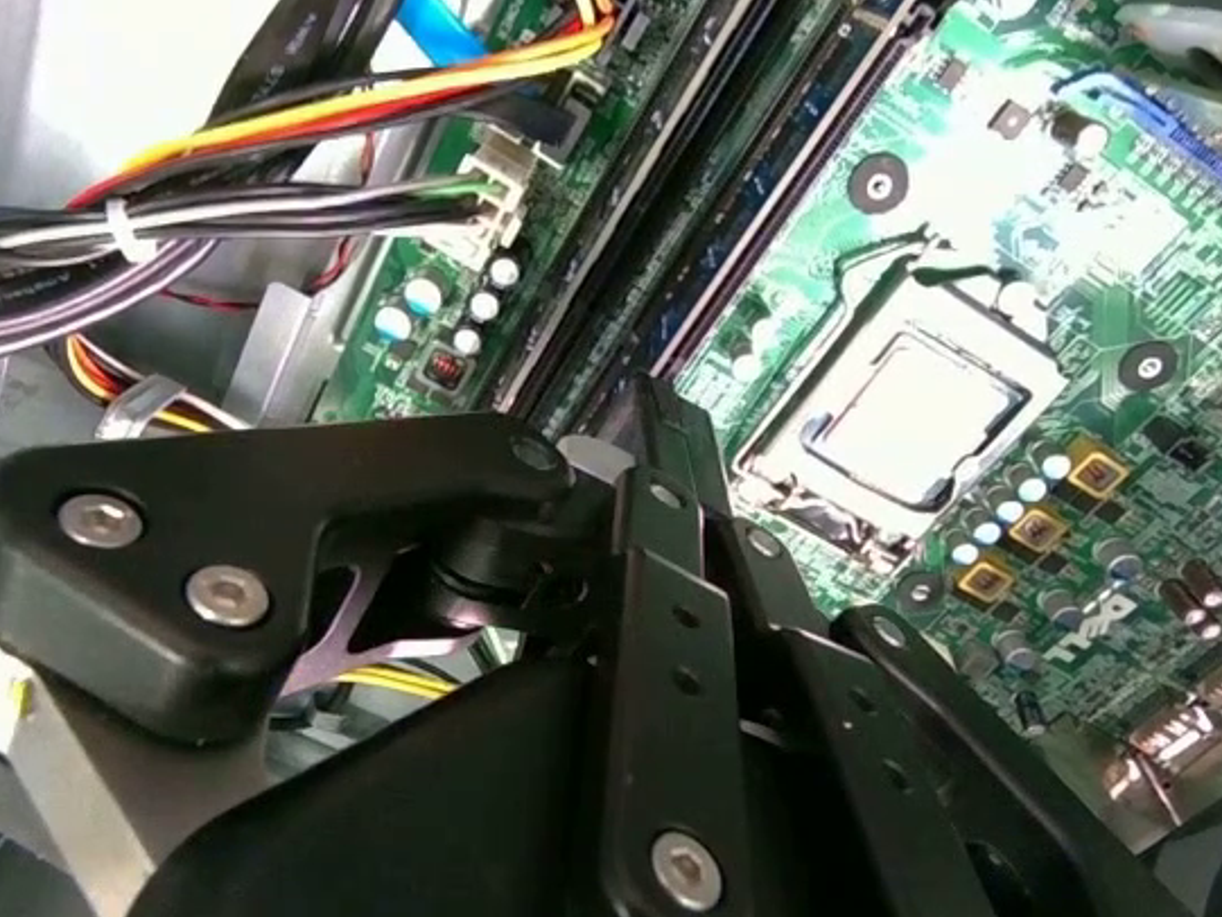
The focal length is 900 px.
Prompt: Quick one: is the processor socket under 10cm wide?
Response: yes

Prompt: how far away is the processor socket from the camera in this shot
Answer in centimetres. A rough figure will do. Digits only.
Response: 20

